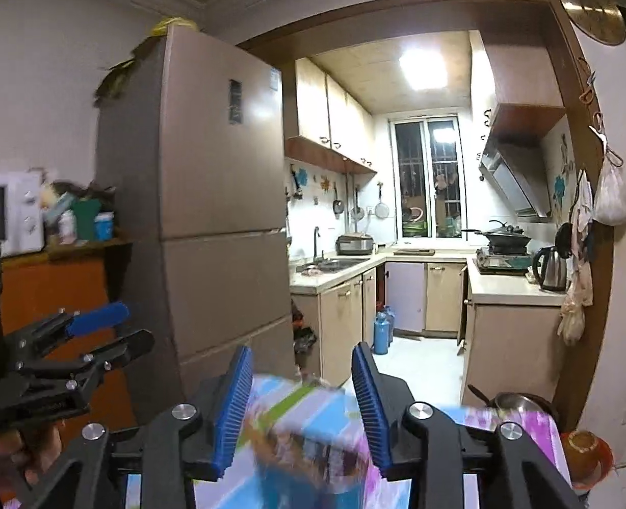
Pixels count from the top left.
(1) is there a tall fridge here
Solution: yes
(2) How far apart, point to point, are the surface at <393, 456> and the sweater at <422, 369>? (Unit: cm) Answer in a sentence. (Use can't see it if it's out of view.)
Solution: can't see it
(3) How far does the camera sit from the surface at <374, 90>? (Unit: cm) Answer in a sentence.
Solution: I'd say 253 cm.
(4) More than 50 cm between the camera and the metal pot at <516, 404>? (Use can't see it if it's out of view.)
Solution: yes
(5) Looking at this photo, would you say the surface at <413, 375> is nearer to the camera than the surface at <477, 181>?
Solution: yes
